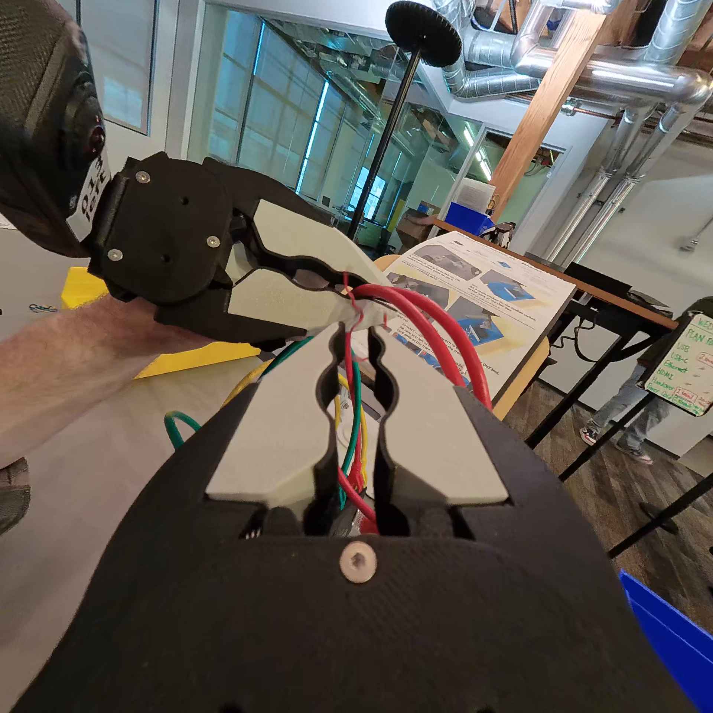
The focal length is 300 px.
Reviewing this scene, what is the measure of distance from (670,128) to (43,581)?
383.0 centimetres

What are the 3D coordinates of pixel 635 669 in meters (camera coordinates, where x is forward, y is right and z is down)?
(0.042, 0.039, 0.044)

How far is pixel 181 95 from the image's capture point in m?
3.96

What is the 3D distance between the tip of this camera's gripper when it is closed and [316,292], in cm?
3.0

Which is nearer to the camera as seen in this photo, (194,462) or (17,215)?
(194,462)

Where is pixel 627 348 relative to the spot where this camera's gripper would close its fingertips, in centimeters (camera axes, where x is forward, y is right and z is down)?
(143.7, 143.9, -2.6)

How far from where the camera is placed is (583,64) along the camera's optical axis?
2026 mm

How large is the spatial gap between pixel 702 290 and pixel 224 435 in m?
4.89

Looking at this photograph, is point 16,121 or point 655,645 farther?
point 655,645

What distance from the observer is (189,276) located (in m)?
0.14

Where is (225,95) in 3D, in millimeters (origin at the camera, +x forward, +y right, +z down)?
(4547, -1995, -3971)

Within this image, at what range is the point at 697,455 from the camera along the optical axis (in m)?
3.71

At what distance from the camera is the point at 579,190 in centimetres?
354.0

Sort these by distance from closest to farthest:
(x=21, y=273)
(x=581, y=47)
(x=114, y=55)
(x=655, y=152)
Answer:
(x=21, y=273), (x=581, y=47), (x=655, y=152), (x=114, y=55)

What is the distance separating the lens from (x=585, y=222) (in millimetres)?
3573

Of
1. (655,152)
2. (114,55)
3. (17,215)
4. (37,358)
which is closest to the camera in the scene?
(17,215)

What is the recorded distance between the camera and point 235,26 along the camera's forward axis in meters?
4.20

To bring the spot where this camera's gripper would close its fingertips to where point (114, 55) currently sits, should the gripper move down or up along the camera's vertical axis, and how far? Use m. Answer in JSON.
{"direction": "up", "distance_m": 3.556}

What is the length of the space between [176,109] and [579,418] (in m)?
6.56

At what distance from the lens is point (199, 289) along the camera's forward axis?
0.15 meters

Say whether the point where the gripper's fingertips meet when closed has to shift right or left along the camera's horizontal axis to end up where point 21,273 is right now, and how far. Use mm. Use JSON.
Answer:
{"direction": "left", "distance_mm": 778}

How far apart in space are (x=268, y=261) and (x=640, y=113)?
354.4cm

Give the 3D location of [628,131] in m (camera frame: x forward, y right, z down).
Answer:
(2.529, 2.297, -1.904)

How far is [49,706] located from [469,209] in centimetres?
181.0

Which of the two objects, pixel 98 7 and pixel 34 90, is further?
pixel 98 7

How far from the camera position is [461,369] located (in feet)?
1.44

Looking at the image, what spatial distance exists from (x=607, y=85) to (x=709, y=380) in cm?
231.6
